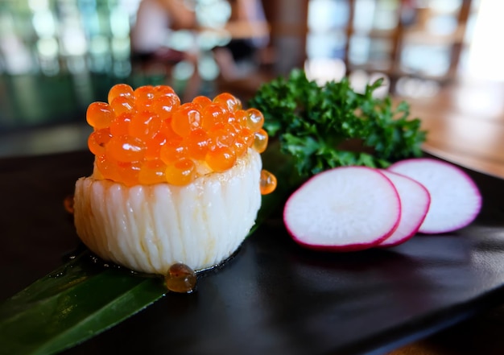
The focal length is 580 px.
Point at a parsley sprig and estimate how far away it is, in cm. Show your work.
Location: (336, 124)
Edges: (249, 103), (423, 142)
Apparent size = √((423 − 249)² + (142 − 103)²) = 178 px
Real size ≈ 5.7 cm
Distance from the camera = focal length × real size / apparent size = 580 × 5.7 / 178 = 18.6 cm
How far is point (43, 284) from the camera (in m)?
0.131
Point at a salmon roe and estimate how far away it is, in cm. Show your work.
Location: (171, 135)
Edges: (91, 134), (266, 138)
Apparent size = √((266 − 91)² + (138 − 134)²) = 175 px
Real size ≈ 4.0 cm
Distance from the camera = focal length × real size / apparent size = 580 × 4.0 / 175 = 13.3 cm
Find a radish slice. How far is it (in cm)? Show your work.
Location: (343, 210)
Edges: (283, 220), (399, 200)
Apparent size = √((399 − 283)² + (220 − 200)²) = 118 px
Real size ≈ 3.1 cm
Distance from the camera = focal length × real size / apparent size = 580 × 3.1 / 118 = 15.2 cm
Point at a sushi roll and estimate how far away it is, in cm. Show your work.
Location: (170, 179)
Edges: (81, 238), (262, 117)
Apparent size = √((262 − 81)² + (238 − 117)²) = 218 px
Real size ≈ 5.0 cm
Distance from the camera = focal length × real size / apparent size = 580 × 5.0 / 218 = 13.3 cm
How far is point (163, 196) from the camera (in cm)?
12.9
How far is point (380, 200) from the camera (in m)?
0.151
